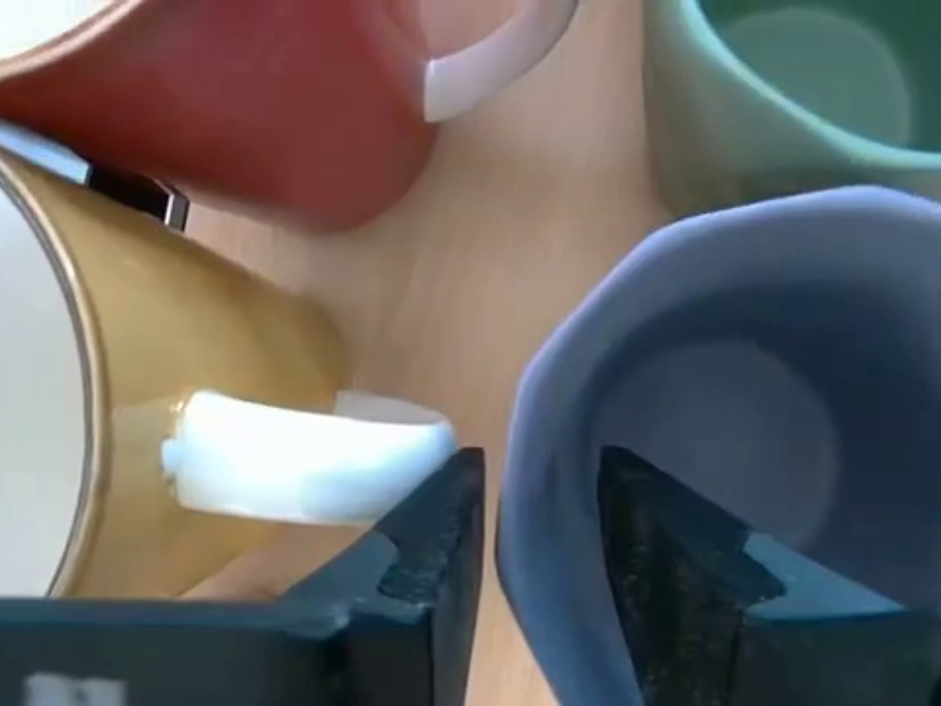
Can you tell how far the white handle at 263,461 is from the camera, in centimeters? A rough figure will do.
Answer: 8 centimeters
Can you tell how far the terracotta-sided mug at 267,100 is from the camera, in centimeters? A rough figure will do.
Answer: 10 centimeters
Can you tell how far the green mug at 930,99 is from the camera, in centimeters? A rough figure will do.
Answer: 17 centimeters
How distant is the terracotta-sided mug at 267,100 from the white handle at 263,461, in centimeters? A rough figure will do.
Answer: 6 centimeters
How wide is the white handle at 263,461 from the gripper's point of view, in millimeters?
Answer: 15 millimeters
